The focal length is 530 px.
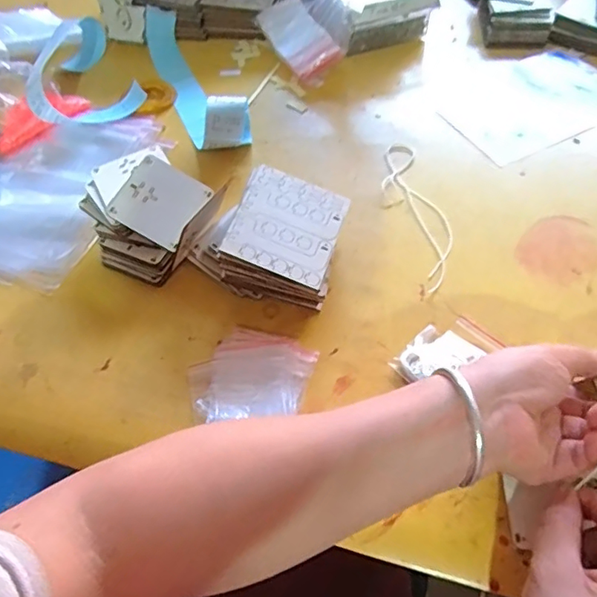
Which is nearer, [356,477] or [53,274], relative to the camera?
[356,477]

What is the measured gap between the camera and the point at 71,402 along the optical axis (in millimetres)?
446

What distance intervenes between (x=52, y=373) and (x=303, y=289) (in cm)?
23.3

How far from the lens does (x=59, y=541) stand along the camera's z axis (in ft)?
0.815

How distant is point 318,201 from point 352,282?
80 mm

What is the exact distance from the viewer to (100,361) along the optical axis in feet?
1.535

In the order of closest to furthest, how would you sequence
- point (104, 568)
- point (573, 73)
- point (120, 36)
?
1. point (104, 568)
2. point (573, 73)
3. point (120, 36)

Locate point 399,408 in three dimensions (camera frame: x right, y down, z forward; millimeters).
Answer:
(59, 64, 312)

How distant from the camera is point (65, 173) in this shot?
25.28 inches

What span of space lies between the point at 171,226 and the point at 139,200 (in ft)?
0.125

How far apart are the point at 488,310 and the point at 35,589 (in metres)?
0.387

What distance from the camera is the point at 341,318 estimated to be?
47.4 centimetres

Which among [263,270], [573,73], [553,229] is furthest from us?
[573,73]

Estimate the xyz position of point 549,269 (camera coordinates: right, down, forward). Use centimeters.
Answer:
(23.0, -2.7, 49.3)

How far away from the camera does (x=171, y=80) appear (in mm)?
688

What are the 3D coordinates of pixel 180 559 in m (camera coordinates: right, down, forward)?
(-0.060, 0.132, 0.269)

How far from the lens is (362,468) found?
29.5 cm

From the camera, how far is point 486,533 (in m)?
0.367

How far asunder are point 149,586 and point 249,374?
0.639 ft

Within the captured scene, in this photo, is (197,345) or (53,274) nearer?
(197,345)

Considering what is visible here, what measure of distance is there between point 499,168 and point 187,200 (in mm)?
329

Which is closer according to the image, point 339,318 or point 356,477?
point 356,477

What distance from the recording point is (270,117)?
645 mm
